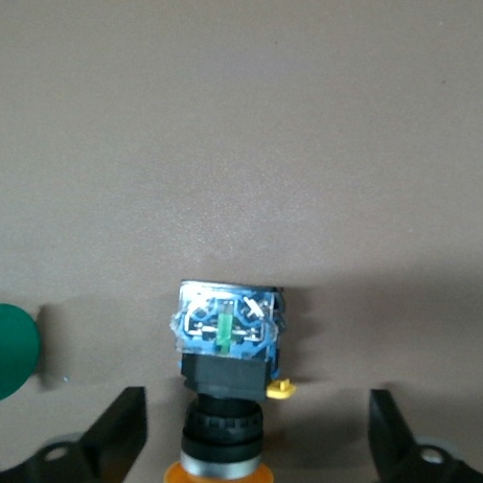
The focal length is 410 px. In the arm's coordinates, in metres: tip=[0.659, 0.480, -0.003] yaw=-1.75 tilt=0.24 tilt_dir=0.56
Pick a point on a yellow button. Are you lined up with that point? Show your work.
Yellow button: pixel (224, 403)
Where the gripper would land: (261, 399)
Gap right in the image ≈ -0.006 m
Gap up in the image ≈ 0.007 m
Image right, in the arm's axes = (cos(yaw), sin(yaw)) = (cos(-1.75), sin(-1.75)) = (-0.178, -0.984)
Image up, in the arm's axes = (-sin(yaw), cos(yaw)) = (0.984, -0.178)
Move = gap right · image right + gap up · image up = -0.006 · (-0.178, -0.984) + 0.007 · (0.984, -0.178) = (0.008, 0.005) m
Goal = tip + move = (0.659, 0.480) + (0.008, 0.005) = (0.667, 0.485) m
Distance to move = √(0.008² + 0.005²) = 0.009 m
Lined up (within 0.02 m)? 0.009 < 0.02, so yes
